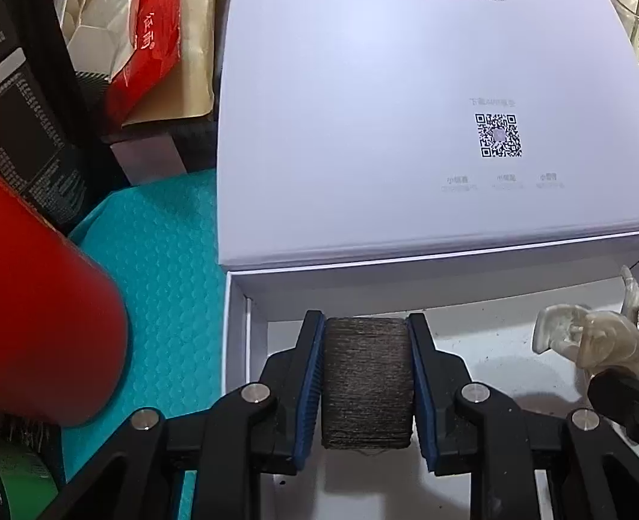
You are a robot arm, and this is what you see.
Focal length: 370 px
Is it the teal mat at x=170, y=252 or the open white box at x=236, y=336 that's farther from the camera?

The teal mat.

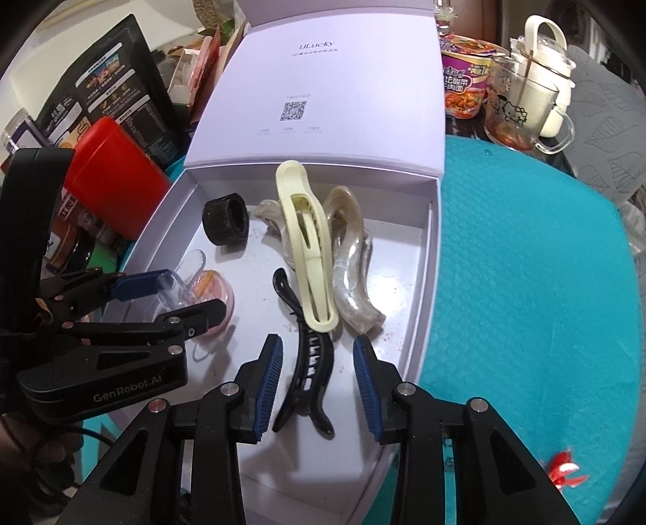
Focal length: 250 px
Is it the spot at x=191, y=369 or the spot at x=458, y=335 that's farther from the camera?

The spot at x=191, y=369.

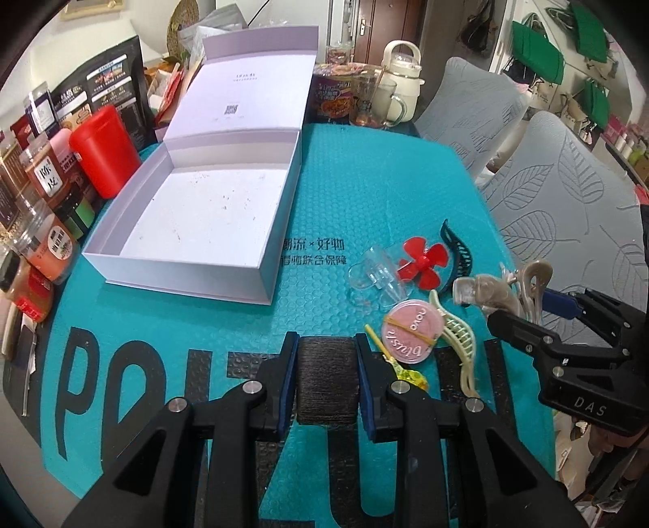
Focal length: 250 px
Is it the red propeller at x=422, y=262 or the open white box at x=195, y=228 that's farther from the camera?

The open white box.

